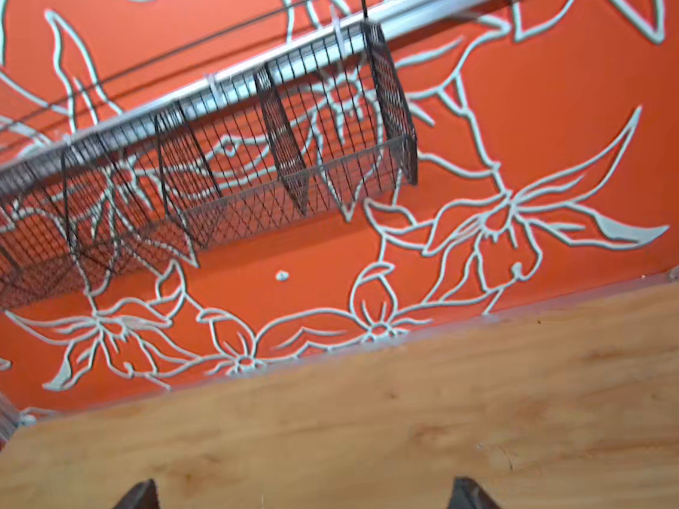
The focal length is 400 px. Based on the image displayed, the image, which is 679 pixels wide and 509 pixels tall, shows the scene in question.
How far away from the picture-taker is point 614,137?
0.512 metres

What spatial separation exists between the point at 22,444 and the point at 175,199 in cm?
53.7

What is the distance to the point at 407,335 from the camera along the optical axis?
615 millimetres

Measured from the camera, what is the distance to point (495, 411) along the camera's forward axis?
47.1 centimetres

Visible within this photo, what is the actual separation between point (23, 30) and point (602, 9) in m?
0.620

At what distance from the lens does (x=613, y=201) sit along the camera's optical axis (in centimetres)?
54.9

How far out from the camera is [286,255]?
0.578m

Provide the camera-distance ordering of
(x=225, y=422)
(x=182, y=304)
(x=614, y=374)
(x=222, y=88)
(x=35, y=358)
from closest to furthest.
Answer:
(x=222, y=88)
(x=614, y=374)
(x=225, y=422)
(x=182, y=304)
(x=35, y=358)

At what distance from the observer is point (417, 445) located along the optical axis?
1.514 ft

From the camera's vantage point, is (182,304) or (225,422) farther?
(182,304)

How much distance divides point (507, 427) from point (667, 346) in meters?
0.202

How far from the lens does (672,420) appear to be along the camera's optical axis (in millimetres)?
415

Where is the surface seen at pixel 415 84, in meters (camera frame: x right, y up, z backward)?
(0.083, 0.181, -0.476)

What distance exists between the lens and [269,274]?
1.945 ft

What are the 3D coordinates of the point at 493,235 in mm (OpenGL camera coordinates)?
(204, 23, -568)

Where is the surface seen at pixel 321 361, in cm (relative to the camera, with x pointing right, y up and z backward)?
(-3.1, -15.6, -61.7)

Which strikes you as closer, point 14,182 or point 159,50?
point 159,50

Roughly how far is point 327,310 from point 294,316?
0.054 metres

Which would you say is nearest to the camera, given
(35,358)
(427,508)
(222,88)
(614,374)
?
(427,508)

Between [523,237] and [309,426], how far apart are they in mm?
372

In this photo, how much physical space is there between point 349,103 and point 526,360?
14.32 inches

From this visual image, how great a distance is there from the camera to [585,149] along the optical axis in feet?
1.697

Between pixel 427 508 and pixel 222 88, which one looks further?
pixel 222 88
